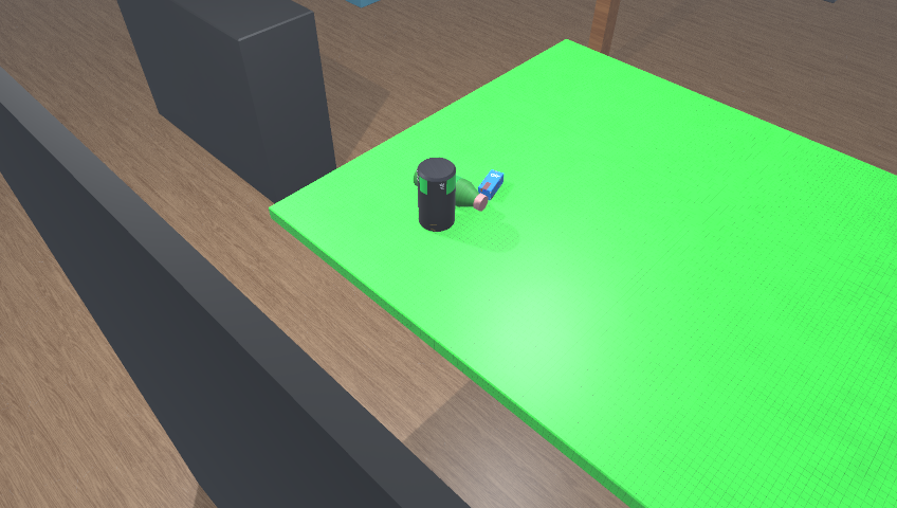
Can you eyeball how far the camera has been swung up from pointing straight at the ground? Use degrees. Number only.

44

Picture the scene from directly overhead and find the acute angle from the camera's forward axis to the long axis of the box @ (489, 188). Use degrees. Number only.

26

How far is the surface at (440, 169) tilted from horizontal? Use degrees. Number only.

0

